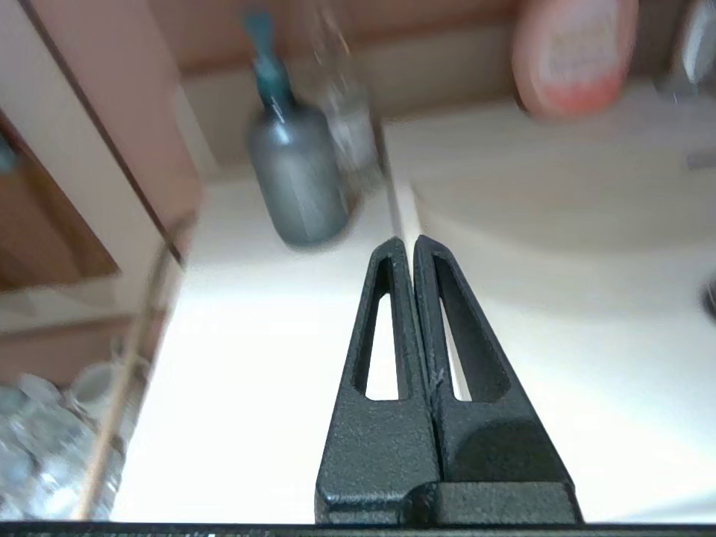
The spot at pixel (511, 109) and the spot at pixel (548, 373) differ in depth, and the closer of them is the spot at pixel (548, 373).
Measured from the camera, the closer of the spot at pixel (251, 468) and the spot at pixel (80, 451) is the spot at pixel (251, 468).
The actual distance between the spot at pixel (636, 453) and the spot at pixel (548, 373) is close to 0.088 m.
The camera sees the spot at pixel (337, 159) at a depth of 0.513 m.
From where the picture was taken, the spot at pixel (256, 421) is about 0.365 m away.
